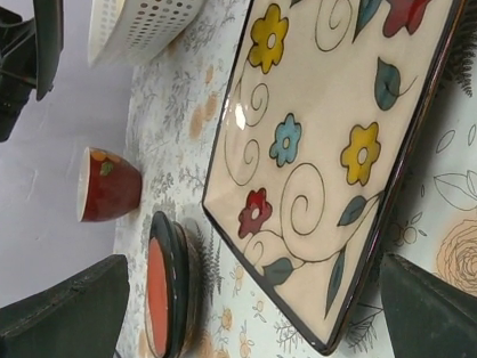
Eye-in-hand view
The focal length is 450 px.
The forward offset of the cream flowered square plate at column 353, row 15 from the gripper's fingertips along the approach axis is 6in.
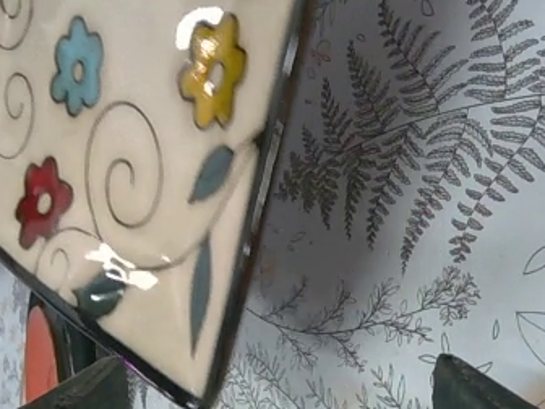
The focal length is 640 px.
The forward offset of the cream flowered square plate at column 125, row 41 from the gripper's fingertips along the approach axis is 5in.
